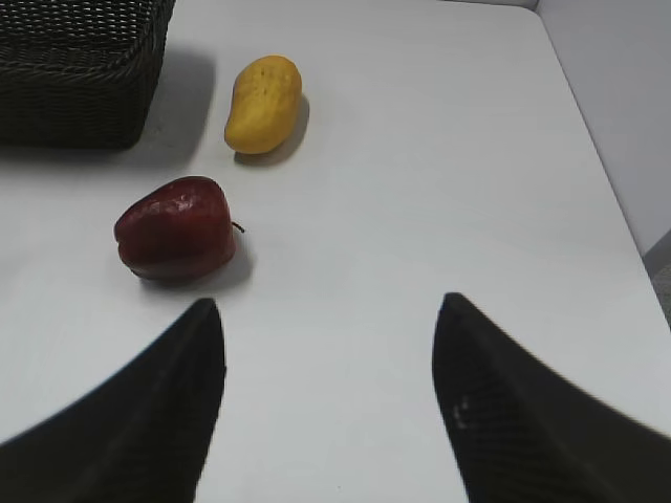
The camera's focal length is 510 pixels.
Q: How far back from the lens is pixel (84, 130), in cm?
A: Around 42.4 cm.
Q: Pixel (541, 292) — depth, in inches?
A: Roughly 15.7 in from the viewpoint.
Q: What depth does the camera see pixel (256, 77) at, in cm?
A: The camera is 46.2 cm from pixel (256, 77).
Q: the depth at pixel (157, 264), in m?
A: I'd say 0.347 m.
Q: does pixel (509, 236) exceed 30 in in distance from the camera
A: Nope.
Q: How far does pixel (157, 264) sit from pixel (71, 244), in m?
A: roughly 0.093 m
